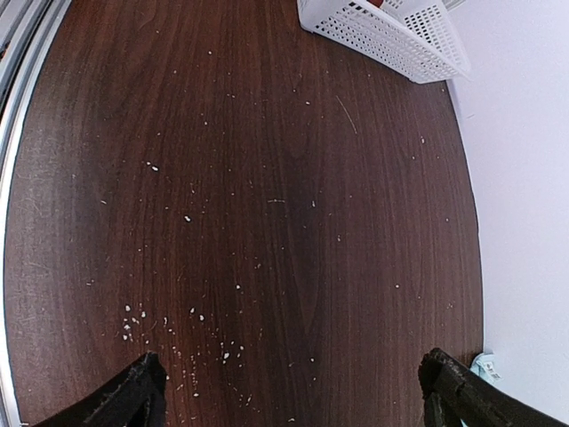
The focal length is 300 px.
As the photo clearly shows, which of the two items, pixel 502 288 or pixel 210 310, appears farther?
pixel 502 288

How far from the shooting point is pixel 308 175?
12.47 inches

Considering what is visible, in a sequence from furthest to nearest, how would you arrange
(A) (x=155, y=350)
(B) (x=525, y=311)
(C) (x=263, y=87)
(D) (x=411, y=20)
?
(D) (x=411, y=20) > (B) (x=525, y=311) > (C) (x=263, y=87) > (A) (x=155, y=350)

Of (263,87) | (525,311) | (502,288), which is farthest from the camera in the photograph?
(502,288)

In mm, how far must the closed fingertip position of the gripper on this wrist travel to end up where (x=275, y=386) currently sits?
193

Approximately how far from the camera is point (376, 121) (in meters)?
0.401

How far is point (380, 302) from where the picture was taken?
0.338m

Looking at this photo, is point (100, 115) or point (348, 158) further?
point (348, 158)

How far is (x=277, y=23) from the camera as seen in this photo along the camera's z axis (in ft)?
1.124

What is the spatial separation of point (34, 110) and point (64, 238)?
0.115m

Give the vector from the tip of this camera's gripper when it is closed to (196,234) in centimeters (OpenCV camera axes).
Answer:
(-7.9, -3.6, 15.1)

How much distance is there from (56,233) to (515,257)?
66.6 centimetres

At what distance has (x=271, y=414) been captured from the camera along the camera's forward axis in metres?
0.242

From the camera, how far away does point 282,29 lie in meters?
0.344

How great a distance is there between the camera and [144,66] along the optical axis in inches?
9.53

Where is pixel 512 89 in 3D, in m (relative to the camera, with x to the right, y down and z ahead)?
(0.457, -0.249, 0.462)

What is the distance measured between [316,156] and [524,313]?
487 mm

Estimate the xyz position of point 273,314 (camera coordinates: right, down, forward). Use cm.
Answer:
(-1.4, 9.4, 26.5)

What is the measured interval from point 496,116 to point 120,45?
65.0cm

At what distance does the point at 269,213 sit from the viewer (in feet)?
0.931

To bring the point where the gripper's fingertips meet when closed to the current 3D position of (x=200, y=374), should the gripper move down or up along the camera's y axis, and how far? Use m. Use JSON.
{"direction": "down", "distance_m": 0.080}

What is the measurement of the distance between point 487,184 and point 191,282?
568mm

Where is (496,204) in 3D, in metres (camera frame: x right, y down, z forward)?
(0.409, -0.015, 0.497)

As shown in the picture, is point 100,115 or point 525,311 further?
point 525,311

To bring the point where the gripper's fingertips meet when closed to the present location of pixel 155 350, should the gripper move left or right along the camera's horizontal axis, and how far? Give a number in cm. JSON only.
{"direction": "left", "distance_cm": 10.7}

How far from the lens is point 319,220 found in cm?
31.3

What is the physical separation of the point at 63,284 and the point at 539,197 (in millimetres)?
681
